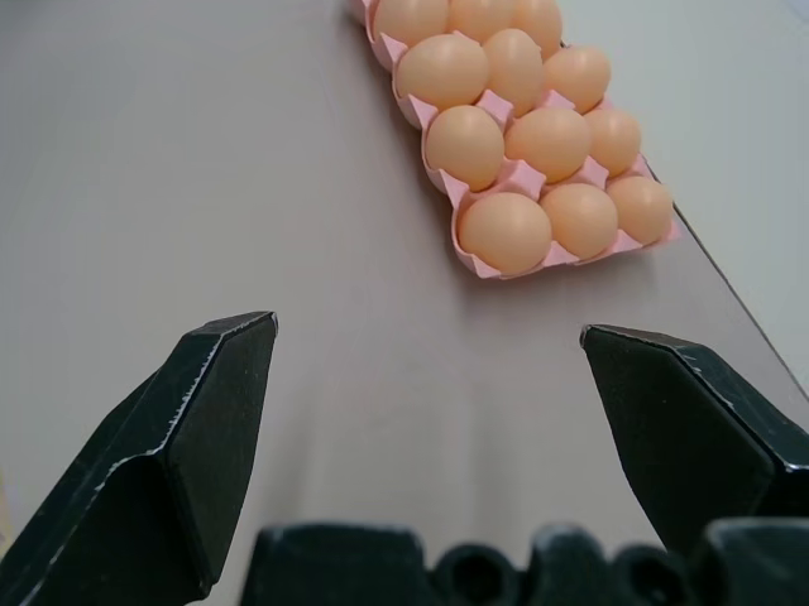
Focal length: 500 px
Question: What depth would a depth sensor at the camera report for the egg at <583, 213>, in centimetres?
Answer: I'd say 24.0 centimetres.

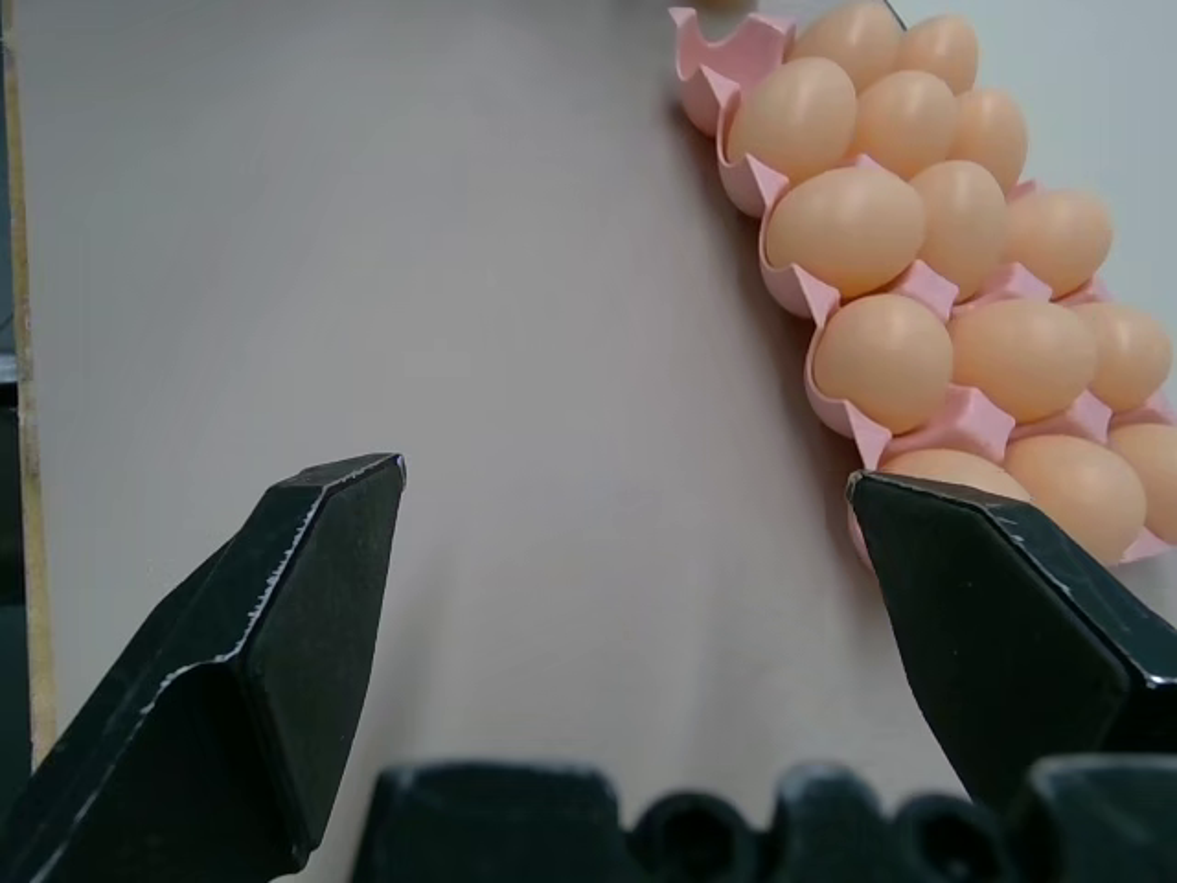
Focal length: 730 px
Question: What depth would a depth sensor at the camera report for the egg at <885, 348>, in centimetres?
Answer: I'd say 20.3 centimetres.

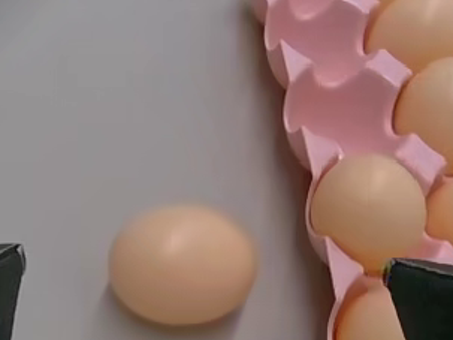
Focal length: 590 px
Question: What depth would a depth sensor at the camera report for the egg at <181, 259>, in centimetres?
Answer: I'd say 17.8 centimetres.

